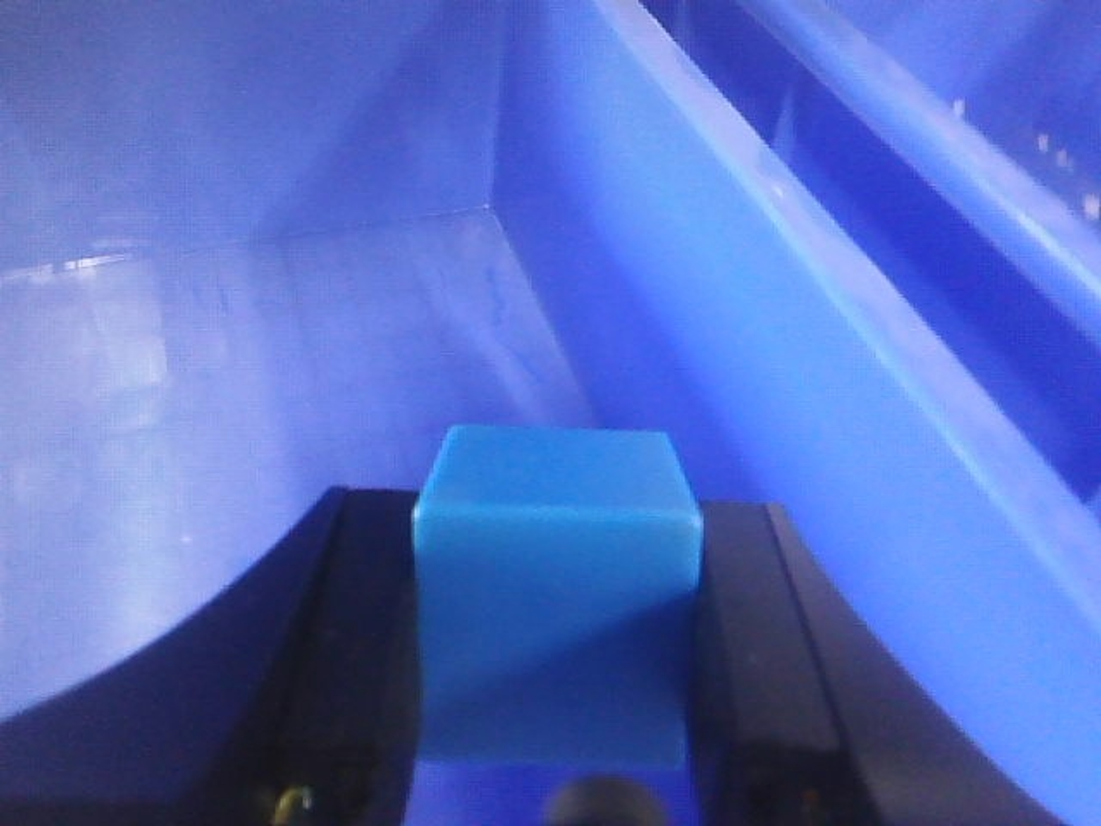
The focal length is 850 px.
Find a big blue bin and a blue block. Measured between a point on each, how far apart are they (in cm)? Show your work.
Big blue bin: at (312, 236), depth ≈ 47.8 cm
Blue block: at (556, 537), depth ≈ 9.9 cm
Gap in the image plane ≈ 15.9 cm
Depth gap = 47.8 - 9.9 = 37.9 cm
Total distance = √(gap in the image plane² + depth gap²) = √(15.9² + 37.9²) = 41.1 cm
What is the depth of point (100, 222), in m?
0.433
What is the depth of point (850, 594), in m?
0.236
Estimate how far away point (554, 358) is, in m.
0.427
